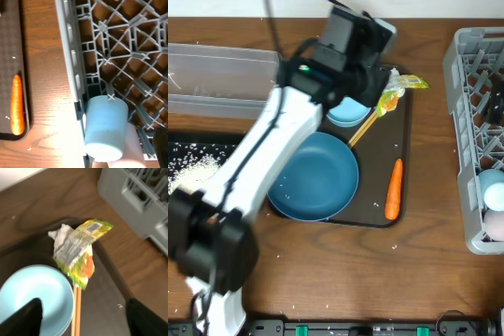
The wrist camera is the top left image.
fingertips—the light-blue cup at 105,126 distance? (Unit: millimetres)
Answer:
144 mm
